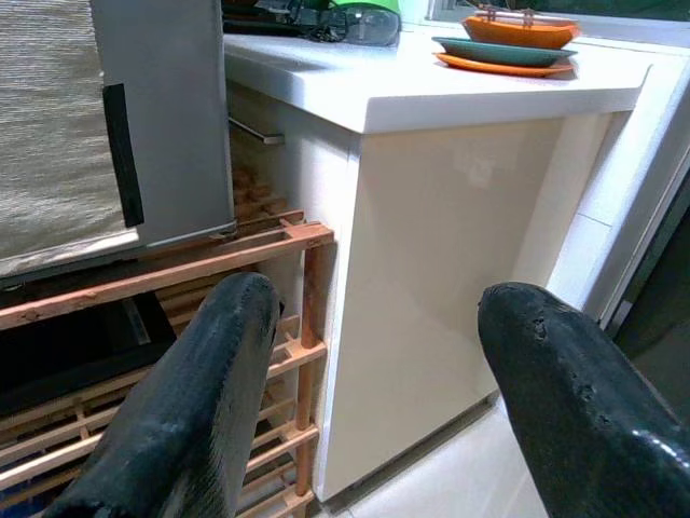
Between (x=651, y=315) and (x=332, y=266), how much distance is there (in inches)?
28.14

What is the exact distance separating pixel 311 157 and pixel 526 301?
0.454 meters

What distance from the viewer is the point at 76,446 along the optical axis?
0.440 m

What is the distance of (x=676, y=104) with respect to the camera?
65.0 centimetres

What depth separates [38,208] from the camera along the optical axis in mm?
335

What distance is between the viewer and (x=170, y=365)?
64 mm

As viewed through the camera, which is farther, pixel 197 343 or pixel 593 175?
pixel 593 175

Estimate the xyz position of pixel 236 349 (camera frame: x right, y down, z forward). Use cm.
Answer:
(-1.7, 1.6, 7.0)

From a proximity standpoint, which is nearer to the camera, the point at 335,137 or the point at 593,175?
the point at 335,137

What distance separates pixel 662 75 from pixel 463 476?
2.623ft

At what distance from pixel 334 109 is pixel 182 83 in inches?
5.60

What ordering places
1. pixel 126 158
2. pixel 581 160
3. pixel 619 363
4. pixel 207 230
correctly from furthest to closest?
pixel 581 160 → pixel 207 230 → pixel 126 158 → pixel 619 363

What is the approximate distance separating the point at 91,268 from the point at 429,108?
35.7cm

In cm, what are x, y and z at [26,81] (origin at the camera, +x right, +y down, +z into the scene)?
(-21.8, -11.8, 29.8)

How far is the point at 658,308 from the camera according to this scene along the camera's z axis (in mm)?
844

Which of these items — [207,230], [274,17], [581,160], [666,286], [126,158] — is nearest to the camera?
[126,158]

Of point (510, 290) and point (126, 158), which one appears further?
point (126, 158)

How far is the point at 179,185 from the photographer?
0.397 metres

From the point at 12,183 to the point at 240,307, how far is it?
334 millimetres

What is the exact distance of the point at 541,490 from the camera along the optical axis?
0.253 feet

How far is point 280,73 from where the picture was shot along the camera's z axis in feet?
1.628

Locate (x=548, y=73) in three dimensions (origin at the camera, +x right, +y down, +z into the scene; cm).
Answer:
(31.5, -27.5, 66.4)

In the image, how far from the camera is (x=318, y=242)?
1.634 ft
